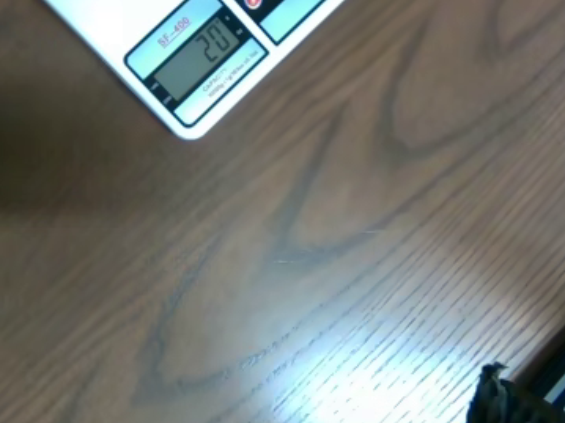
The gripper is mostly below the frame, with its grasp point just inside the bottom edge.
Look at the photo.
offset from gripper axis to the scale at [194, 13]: 1.9 centimeters to the left, 5.3 centimeters up
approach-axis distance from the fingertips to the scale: 25.0 centimeters
